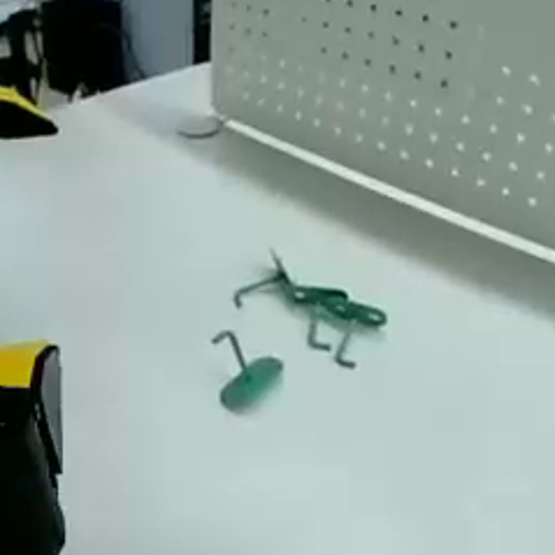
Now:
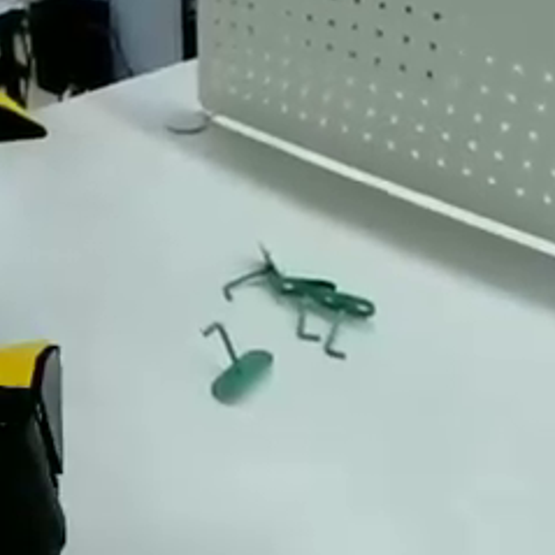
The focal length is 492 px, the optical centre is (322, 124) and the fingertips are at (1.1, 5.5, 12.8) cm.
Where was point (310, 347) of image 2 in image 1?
[320, 356]
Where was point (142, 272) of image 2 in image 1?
[153, 277]
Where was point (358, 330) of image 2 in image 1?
[370, 340]
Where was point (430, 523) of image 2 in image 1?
[436, 533]
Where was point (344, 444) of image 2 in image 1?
[353, 454]
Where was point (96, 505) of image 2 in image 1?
[101, 506]
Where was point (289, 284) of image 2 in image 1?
[300, 292]
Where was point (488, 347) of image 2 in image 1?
[500, 358]
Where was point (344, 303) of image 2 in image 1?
[356, 312]
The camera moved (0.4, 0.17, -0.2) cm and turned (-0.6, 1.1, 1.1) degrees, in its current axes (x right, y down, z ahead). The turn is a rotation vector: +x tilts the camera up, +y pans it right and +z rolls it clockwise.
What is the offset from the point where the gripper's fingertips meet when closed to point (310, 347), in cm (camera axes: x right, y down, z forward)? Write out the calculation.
In image 1: (320, 356)
Lens distortion: too large to triangulate
Depth by eye ≈ 29.4 cm
Right of the camera ≈ -0.8 cm
Down from the camera ≈ 14.5 cm
Offset = (right, down, depth) - fingertips = (-0.8, 14.5, 29.4) - (1.1, 5.5, 12.8) = (-1.9, 9.0, 16.6) cm
Would the fingertips close on that exact spot? no
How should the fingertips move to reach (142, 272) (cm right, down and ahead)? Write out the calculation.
In image 1: (153, 277)
Lens distortion: too large to triangulate
Depth by eye ≈ 34.4 cm
Right of the camera ≈ -13.7 cm
Down from the camera ≈ 11.3 cm
Offset = (right, down, depth) - fingertips = (-13.7, 11.3, 34.4) - (1.1, 5.5, 12.8) = (-14.8, 5.8, 21.6) cm
Would the fingertips close on that exact spot? no
